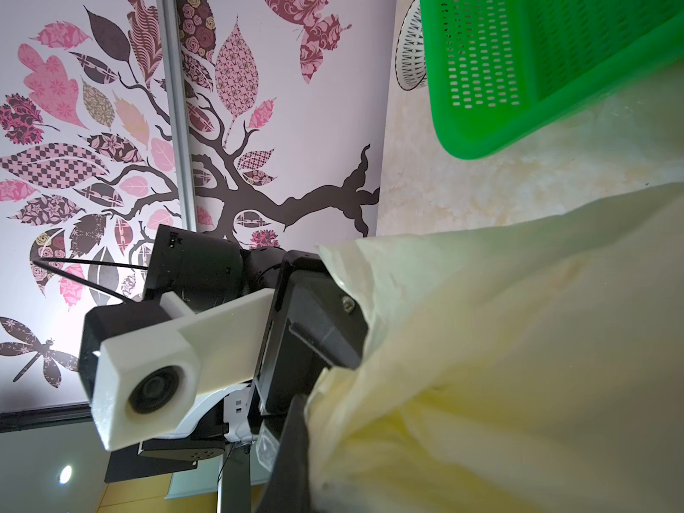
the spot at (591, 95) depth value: 18.9 cm.
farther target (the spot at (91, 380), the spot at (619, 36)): The spot at (619, 36).
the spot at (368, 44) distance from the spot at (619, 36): 48.2 cm.
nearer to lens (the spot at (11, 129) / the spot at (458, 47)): The spot at (458, 47).
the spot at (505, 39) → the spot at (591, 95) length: 18.5 cm.
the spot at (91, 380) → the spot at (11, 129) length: 72.9 cm.
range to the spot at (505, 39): 32.2 cm.
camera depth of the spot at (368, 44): 61.8 cm.
